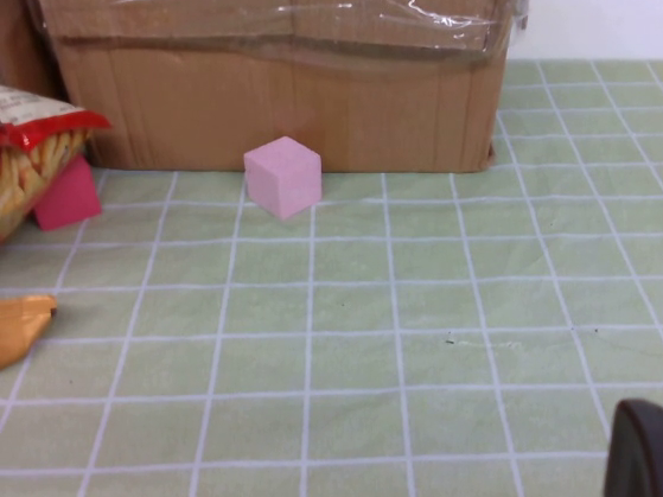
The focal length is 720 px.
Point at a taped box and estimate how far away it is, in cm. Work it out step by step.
Location: (285, 90)
Opposite edges: (58, 65), (504, 65)
Span in pixels = 504 - 58 = 446 px
Real span ≈ 27.9 cm
Distance from the camera = focal length * real span / span in pixels = 720 * 27.9 / 446 = 45.0 cm
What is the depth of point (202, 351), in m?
0.388
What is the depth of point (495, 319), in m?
0.409
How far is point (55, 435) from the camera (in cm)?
34.7
